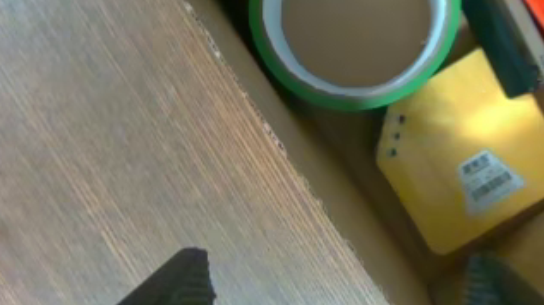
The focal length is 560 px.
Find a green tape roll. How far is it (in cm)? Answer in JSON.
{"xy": [354, 4], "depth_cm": 28.6}
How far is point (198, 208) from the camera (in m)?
0.296
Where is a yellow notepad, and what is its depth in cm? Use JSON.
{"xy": [476, 172], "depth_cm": 26.8}
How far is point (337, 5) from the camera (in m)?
0.287
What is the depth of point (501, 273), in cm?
8.1
